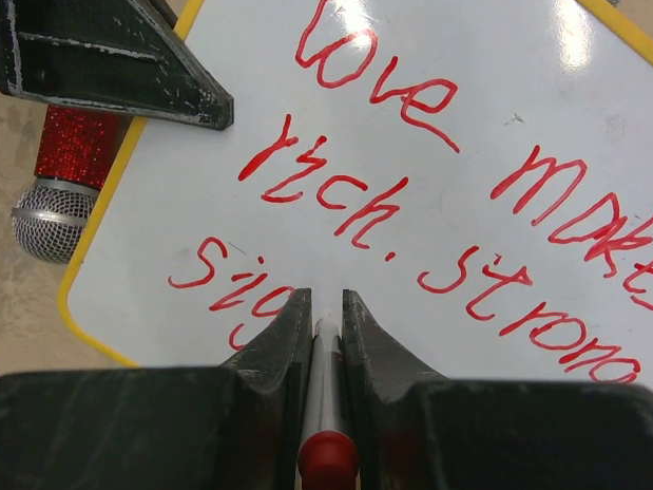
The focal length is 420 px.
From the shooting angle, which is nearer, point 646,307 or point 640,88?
point 640,88

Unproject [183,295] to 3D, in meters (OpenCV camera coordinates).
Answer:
(-0.077, 0.027, 0.224)

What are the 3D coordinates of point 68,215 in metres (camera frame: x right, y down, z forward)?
(-0.151, -0.017, 0.243)

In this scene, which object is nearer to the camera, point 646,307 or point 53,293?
point 646,307

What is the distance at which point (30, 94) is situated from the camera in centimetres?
16.5

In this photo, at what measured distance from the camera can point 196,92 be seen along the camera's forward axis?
0.585 feet

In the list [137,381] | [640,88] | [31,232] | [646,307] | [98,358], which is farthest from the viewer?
[98,358]

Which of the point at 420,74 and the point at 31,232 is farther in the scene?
the point at 31,232

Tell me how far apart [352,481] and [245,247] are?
0.151 metres

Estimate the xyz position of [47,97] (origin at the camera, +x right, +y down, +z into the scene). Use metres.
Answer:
(-0.112, -0.059, 0.167)

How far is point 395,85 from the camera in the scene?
6.86 inches

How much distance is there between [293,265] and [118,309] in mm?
106

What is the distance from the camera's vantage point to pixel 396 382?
2.93 inches

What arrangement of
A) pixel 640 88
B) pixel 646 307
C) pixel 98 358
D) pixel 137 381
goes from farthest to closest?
1. pixel 98 358
2. pixel 646 307
3. pixel 640 88
4. pixel 137 381

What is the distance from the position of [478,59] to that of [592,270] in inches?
4.38

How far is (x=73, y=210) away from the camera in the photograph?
245mm

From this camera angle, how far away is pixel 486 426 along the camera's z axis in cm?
3.2

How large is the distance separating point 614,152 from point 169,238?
0.210 metres

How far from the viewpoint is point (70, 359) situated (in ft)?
0.904

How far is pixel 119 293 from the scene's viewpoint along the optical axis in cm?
23.0

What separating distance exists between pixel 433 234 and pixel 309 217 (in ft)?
0.195

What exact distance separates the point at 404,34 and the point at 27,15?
146mm

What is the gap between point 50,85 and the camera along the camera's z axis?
172 mm
